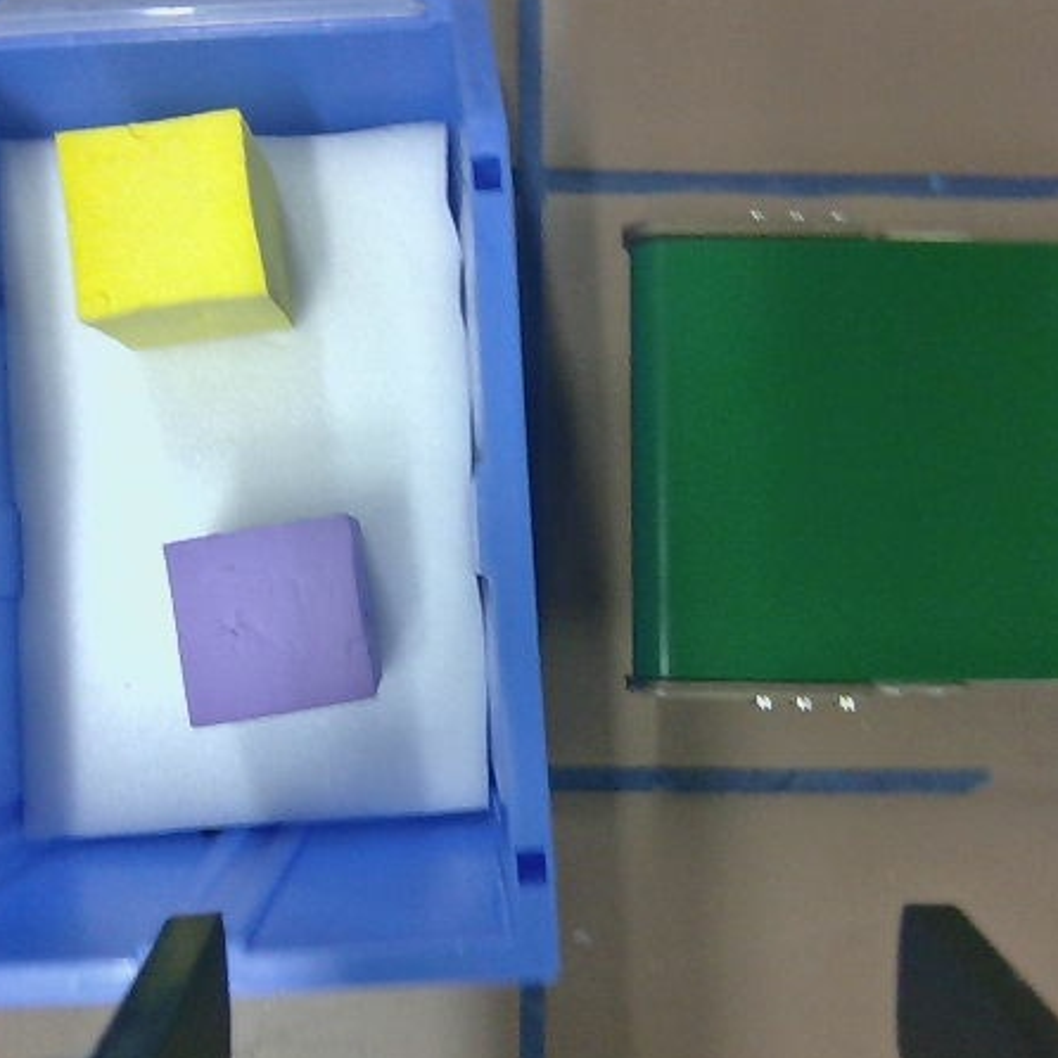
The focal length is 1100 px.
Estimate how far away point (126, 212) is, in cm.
36.5
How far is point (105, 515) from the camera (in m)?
0.419
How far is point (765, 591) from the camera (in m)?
0.376
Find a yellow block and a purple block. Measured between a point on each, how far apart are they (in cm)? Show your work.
Yellow block: at (174, 219), depth: about 36.4 cm
Purple block: at (269, 615), depth: about 36.7 cm
Offset in the image plane: about 13.5 cm
Depth offset = 36.7 - 36.4 = 0.3 cm
Distance = sqrt(offset in the image plane^2 + depth offset^2) = sqrt(13.5^2 + 0.3^2) = 13.5 cm
